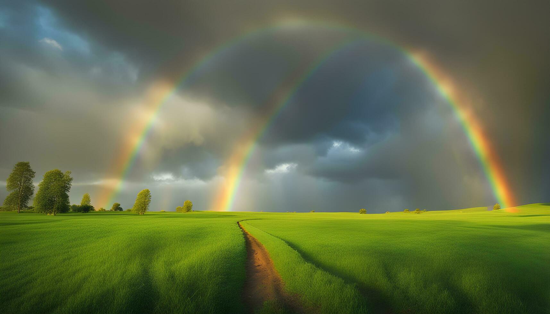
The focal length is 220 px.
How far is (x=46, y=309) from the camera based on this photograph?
8258mm

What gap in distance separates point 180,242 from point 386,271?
56.8 ft

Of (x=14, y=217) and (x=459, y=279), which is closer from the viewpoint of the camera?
(x=459, y=279)

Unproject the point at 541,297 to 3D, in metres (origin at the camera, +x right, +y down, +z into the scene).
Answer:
(11.93, 6.31, 9.95)

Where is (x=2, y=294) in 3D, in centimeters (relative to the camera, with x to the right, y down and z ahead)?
(-1136, 573, 925)

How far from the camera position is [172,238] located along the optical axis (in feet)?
72.9

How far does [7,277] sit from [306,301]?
14.4 meters

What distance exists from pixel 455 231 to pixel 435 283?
87.4ft

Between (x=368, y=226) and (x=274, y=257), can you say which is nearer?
(x=274, y=257)

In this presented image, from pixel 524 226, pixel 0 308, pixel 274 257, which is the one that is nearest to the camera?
pixel 0 308

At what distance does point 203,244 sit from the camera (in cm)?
2022

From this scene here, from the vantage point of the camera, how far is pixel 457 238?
2436cm

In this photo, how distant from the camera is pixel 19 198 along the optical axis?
6366cm

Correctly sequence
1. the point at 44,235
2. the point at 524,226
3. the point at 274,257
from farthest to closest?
the point at 524,226 > the point at 44,235 > the point at 274,257

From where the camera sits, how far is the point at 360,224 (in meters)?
43.6

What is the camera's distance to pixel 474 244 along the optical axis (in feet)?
67.4

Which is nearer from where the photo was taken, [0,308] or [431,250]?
[0,308]

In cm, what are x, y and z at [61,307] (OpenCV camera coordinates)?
(-796, 561, 828)

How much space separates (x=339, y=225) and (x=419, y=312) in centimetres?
3619

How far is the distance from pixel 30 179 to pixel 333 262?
296 ft

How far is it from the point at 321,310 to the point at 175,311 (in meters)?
5.49

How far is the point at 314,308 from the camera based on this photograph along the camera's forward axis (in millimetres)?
8992

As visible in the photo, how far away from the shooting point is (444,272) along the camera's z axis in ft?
41.1
